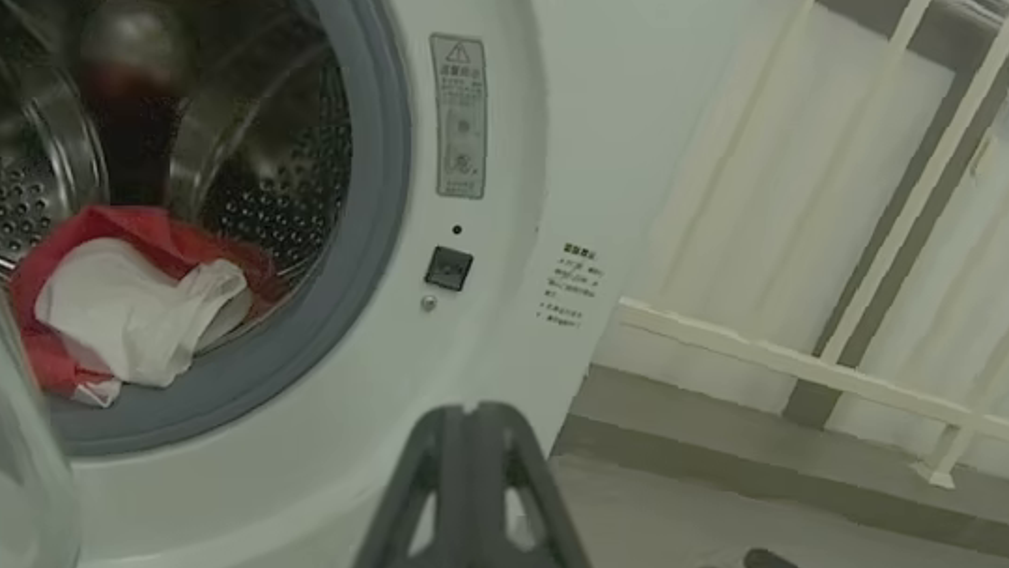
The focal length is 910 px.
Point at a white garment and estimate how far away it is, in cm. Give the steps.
Location: (129, 316)
Endpoints: (66, 345), (224, 260)
Span in the image = sqrt((224 - 66)**2 + (345 - 260)**2) = 179 px
Actual span ~ 10.5 cm
Depth = focal length * actual span / span in the image = 910 * 10.5 / 179 = 53.4 cm
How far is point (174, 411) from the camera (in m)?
0.514
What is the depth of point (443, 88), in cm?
45.7
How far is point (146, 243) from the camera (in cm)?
57.1
